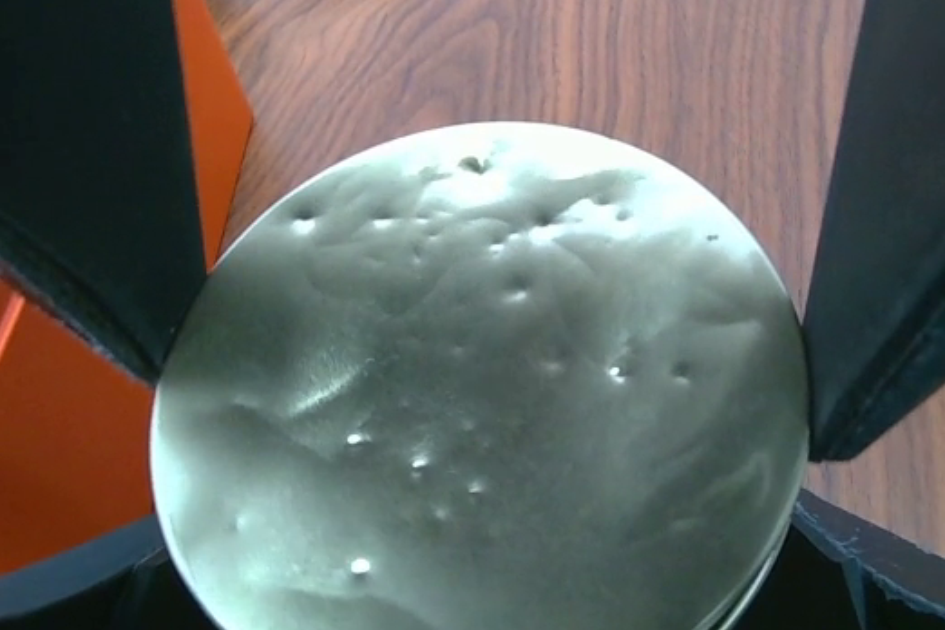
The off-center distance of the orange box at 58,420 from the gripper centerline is 0.08m left.
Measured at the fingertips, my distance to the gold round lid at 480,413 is 0.07m.
